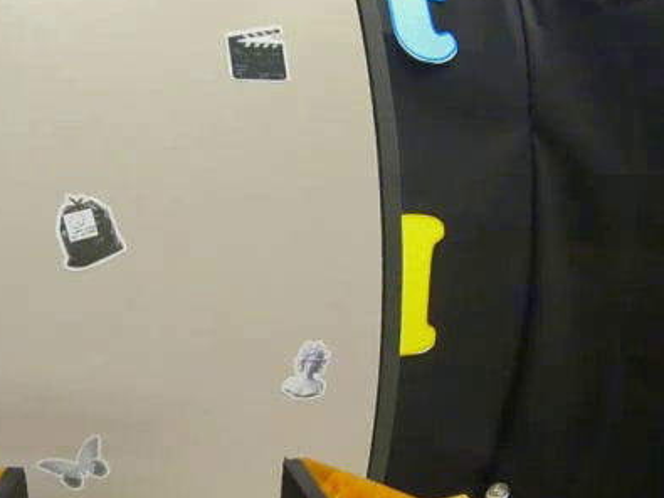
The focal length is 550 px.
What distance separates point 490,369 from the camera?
1.127 metres

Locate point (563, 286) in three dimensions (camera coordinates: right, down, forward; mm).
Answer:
(480, 85, 1054)

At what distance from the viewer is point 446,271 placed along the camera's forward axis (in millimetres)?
1066

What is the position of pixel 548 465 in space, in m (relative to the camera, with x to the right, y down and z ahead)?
(0.497, 0.502, 1.030)

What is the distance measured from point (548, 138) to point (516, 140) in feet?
0.234

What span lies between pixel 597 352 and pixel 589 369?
41mm

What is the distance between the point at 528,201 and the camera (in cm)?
111.0

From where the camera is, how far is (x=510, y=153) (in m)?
1.102

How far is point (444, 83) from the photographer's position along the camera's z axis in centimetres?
105.0

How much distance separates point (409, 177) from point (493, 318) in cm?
37.8

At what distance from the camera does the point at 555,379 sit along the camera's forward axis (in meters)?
1.049

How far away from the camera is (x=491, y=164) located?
1.091 m

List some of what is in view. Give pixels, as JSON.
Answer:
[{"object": "tall beige shoe cabinet", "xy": [137, 268]}]

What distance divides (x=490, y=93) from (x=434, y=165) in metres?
0.236

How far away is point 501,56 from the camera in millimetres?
1092
